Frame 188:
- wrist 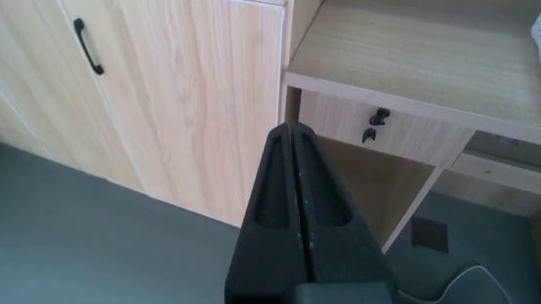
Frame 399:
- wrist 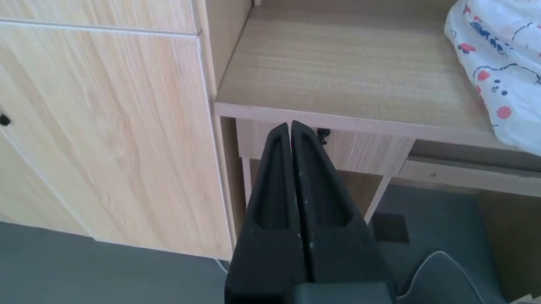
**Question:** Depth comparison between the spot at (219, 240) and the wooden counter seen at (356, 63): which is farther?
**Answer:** spot at (219, 240)

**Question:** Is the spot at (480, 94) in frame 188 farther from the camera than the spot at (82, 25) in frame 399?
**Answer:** Yes

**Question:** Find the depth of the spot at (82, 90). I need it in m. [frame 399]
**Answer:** 0.497

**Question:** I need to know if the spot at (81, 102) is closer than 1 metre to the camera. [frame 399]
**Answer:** Yes

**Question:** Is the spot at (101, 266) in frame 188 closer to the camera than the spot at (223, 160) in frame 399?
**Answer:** No

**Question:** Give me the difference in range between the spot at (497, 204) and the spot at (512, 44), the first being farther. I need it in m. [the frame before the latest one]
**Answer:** 0.578

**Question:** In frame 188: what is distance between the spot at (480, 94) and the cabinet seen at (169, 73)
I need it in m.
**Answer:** 0.543

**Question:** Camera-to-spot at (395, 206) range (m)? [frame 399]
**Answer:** 1.183

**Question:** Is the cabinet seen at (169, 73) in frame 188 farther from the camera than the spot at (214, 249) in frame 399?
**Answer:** No

